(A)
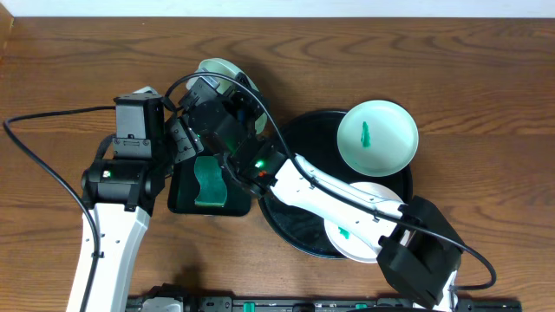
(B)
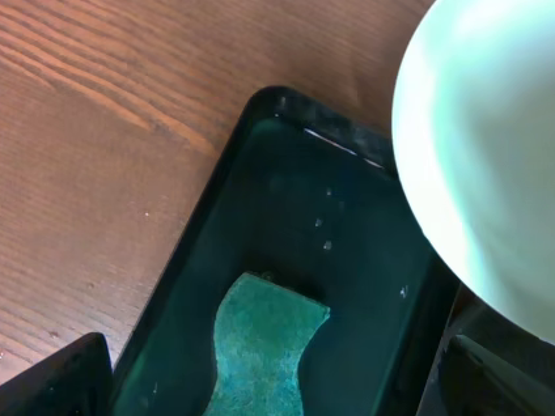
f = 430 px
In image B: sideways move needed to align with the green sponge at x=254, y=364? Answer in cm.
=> 1.3 left
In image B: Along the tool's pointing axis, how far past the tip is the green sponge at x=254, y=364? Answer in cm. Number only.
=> 13.0
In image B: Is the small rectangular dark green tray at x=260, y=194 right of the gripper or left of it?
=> left
